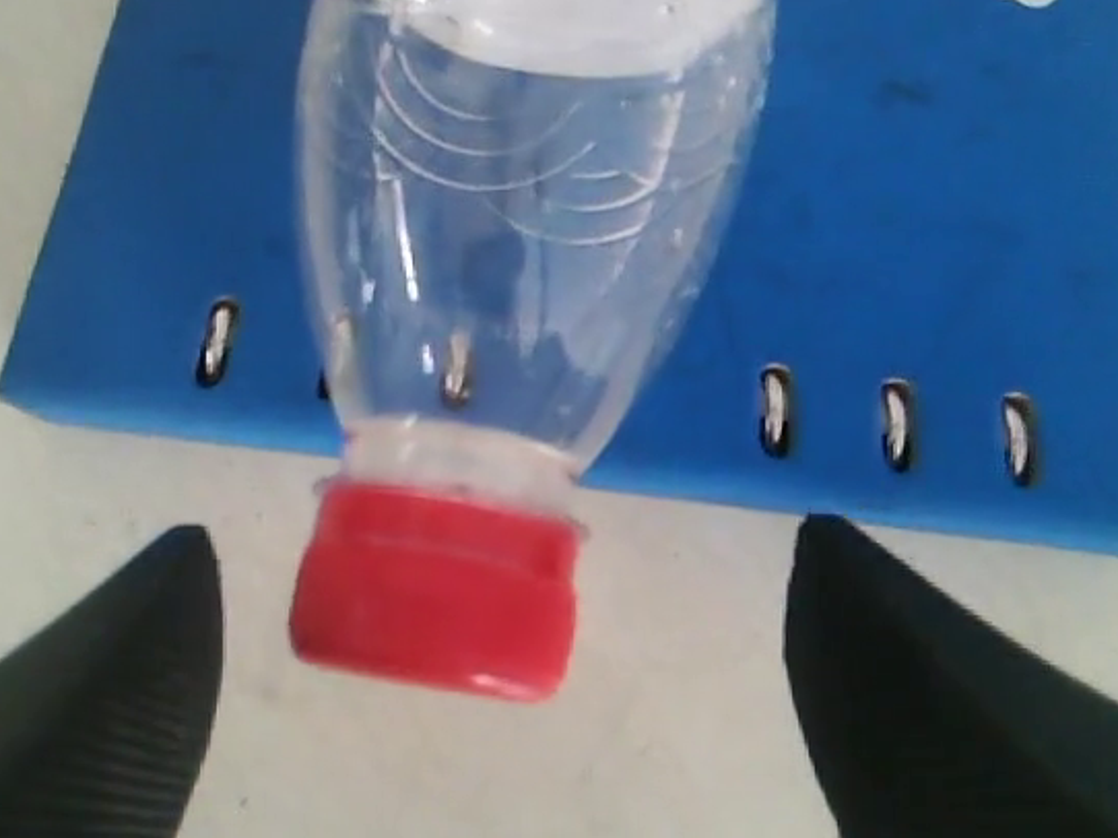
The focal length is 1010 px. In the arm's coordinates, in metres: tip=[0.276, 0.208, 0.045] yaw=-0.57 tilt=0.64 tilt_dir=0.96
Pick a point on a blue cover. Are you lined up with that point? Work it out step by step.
Blue cover: pixel (951, 228)
Going straight down, the gripper lands at: (523, 602)
Gap right in the image ≈ 0.075 m
Gap up in the image ≈ 0.063 m
Image right, in the arm's axes = (cos(yaw), sin(yaw)) = (cos(-0.57), sin(-0.57)) = (0.842, -0.540)
Image up, in the arm's axes = (-sin(yaw), cos(yaw)) = (0.540, 0.842)
Move = gap right × image right + gap up × image up = 0.075 × (0.842, -0.540) + 0.063 × (0.540, 0.842) = (0.097, 0.013) m
Goal = tip + move = (0.276, 0.208) + (0.097, 0.013) = (0.373, 0.221) m
Distance to move = √(0.097² + 0.013²) = 0.098 m
Lined up (within 0.02 m)? 0.098 ≥ 0.02, so no
